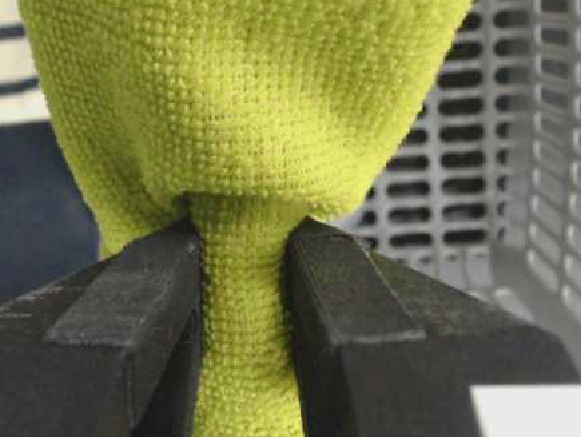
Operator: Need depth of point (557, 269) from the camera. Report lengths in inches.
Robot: 15.8 inches
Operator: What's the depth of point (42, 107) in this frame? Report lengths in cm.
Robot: 29.8 centimeters
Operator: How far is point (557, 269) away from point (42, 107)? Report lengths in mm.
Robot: 245 millimeters
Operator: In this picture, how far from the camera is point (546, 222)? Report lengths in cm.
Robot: 41.8 centimeters
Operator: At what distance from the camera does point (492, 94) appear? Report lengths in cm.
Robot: 42.6 centimeters
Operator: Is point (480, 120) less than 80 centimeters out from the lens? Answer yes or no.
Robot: Yes
